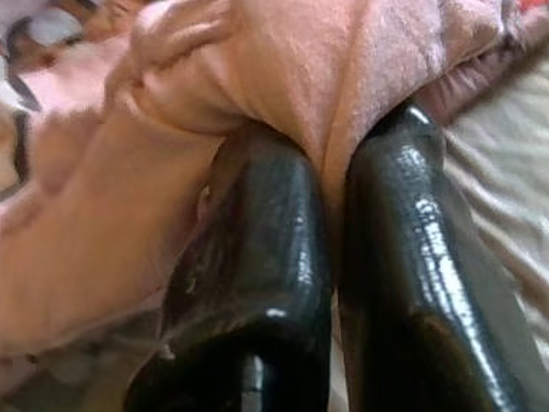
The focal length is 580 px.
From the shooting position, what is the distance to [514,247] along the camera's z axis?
0.32 metres

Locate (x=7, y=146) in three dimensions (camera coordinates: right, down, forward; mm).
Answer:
(-151, -34, 328)

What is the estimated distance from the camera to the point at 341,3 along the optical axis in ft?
0.25

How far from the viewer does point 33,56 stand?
43.8 centimetres

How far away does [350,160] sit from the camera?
6.6 centimetres

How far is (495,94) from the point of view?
399mm

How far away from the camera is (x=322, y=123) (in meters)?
0.07

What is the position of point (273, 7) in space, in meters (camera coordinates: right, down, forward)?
(0.000, -0.027, 0.078)

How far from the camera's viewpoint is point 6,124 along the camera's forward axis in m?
0.34

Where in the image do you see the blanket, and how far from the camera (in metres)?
[324,23], 0.074 metres

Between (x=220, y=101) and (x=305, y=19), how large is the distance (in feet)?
0.06

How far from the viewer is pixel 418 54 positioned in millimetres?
73
